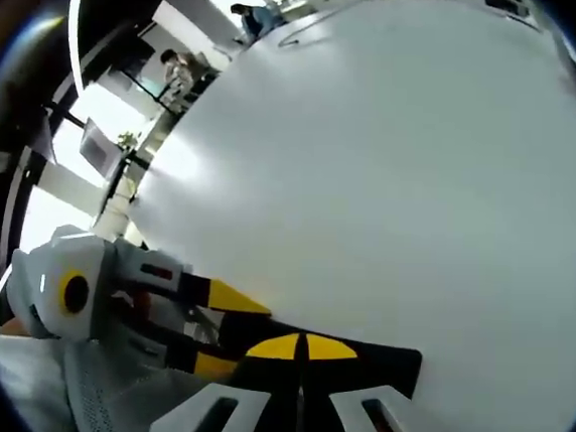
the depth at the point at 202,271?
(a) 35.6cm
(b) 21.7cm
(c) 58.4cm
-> (b) 21.7cm
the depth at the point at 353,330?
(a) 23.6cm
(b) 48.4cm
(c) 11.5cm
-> (c) 11.5cm
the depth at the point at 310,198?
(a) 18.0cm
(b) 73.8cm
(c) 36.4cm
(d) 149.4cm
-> (a) 18.0cm
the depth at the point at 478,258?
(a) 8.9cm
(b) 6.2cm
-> (a) 8.9cm
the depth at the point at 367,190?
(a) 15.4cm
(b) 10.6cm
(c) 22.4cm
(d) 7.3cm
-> (a) 15.4cm
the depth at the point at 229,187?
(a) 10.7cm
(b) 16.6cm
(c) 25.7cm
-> (c) 25.7cm
